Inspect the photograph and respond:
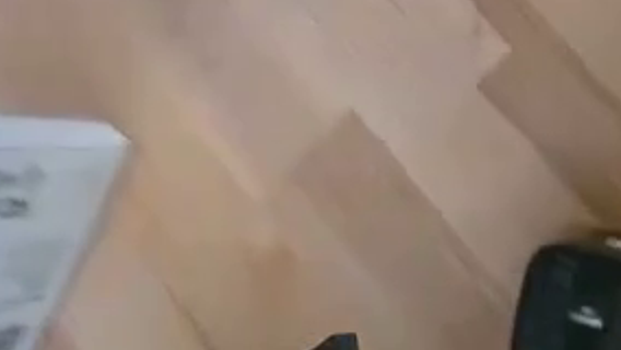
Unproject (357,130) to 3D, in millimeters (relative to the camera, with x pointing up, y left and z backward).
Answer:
(12, -14, -203)

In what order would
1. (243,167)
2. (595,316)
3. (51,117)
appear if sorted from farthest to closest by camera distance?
(51,117)
(243,167)
(595,316)

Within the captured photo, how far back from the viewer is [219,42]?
22.4 cm

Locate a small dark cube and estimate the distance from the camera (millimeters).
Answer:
(584, 316), 162 millimeters

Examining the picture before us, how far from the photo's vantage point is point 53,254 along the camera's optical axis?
24.2 centimetres

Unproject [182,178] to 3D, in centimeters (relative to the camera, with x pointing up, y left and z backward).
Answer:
(-0.2, 3.8, -23.1)

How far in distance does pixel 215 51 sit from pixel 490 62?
8.4cm

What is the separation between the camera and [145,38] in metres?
0.236

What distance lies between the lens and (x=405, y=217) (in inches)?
7.65

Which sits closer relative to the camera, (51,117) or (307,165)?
(307,165)

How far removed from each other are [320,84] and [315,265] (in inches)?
2.03

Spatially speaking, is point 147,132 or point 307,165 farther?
point 147,132

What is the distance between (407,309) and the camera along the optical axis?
195 millimetres

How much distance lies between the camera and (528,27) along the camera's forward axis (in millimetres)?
181

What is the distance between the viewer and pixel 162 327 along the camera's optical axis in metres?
0.238

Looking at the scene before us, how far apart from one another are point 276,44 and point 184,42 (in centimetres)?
3.2

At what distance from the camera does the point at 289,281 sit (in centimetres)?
21.2
